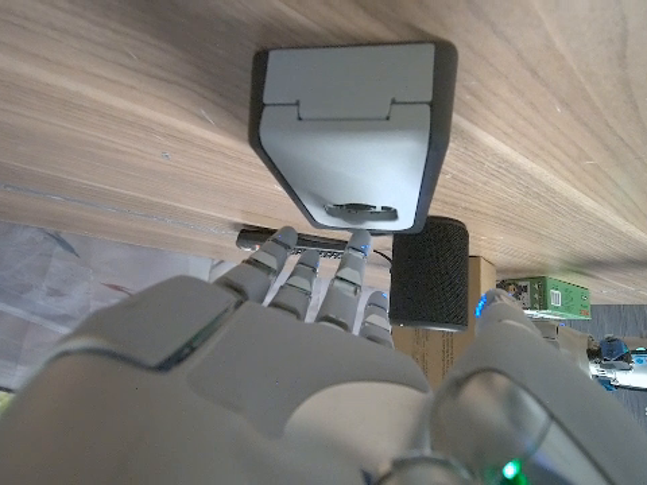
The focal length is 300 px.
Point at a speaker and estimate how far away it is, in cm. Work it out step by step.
Location: (432, 251)
Endpoints: (391, 272), (467, 273)
Size in pixels = √((467 − 391)² + (273 − 272)²) = 76 px
Real size ≈ 7.4 cm
Depth = focal length × real size ÷ size in pixels = 300 × 7.4 ÷ 76 = 29.2 cm
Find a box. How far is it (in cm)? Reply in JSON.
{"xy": [551, 298], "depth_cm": 52.0}
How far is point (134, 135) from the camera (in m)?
0.21
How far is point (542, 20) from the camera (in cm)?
10.7
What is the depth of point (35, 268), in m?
0.52
